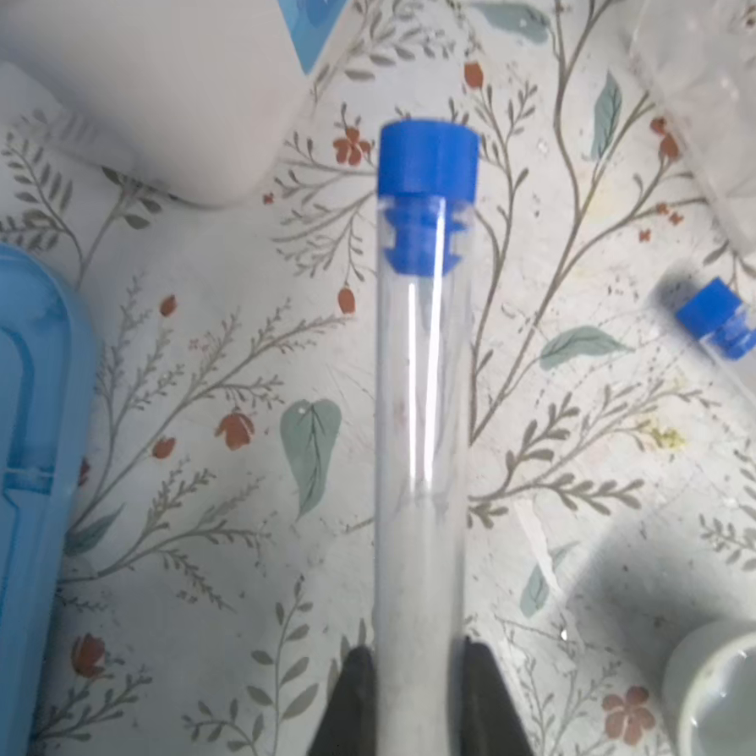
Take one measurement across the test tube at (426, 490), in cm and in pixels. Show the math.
True size ≈ 1.4 cm
Opposite edges: (376, 489), (466, 491)
Size in the image = √((466 − 376)² + (491 − 489)²) = 90 px
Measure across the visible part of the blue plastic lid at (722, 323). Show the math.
True size ≈ 2.1 cm
Opposite edges: (694, 295), (749, 350)
Size in the image = √((749 − 694)² + (350 − 295)²) = 78 px
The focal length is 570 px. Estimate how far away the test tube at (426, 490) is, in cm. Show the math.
Distance = focal length × true size ÷ size in the image = 570 × 1.4 ÷ 90 = 8.9 cm
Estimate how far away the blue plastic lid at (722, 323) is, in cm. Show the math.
Distance = focal length × true size ÷ size in the image = 570 × 2.1 ÷ 78 = 15.3 cm
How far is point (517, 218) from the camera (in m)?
0.184
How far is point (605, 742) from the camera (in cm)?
15.5
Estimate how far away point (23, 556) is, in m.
0.175
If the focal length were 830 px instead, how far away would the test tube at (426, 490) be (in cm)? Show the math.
Distance = focal length × true size ÷ size in the image = 830 × 1.4 ÷ 90 = 12.9 cm
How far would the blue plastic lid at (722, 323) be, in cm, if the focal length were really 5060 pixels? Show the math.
Distance = focal length × true size ÷ size in the image = 5060 × 2.1 ÷ 78 = 136.2 cm
